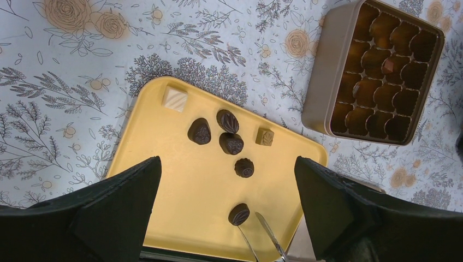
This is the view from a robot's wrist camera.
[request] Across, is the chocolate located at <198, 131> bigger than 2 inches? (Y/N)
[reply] N
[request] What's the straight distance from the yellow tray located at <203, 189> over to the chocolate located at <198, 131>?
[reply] 3.6 inches
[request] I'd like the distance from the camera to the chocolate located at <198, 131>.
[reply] 11.8 inches
